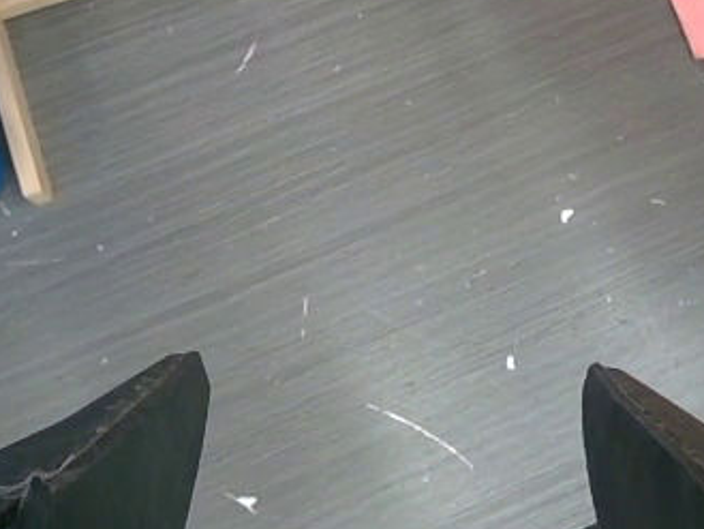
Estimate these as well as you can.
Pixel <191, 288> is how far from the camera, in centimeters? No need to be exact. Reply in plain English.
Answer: 55 centimeters, roughly.
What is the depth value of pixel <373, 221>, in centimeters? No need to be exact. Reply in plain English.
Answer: I'd estimate 56 centimeters.
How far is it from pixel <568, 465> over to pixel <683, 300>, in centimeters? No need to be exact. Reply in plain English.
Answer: Around 14 centimeters.
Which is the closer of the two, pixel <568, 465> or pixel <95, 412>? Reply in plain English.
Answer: Pixel <95, 412>, it seems.
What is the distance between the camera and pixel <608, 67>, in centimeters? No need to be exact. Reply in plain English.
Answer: Estimated at 58 centimeters.
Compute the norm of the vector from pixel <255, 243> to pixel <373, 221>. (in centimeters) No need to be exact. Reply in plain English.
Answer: I get 8 centimeters.
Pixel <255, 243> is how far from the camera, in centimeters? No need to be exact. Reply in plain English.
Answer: 56 centimeters or so.
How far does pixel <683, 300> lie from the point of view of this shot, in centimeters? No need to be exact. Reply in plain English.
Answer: It's about 55 centimeters away.
